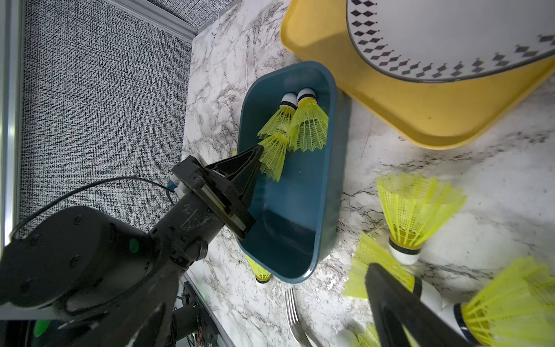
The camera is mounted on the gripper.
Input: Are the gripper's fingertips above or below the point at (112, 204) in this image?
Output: below
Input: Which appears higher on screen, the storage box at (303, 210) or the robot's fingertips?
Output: the storage box at (303, 210)
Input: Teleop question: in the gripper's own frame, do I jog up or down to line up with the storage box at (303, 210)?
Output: down
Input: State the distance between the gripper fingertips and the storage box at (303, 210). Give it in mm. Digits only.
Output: 207
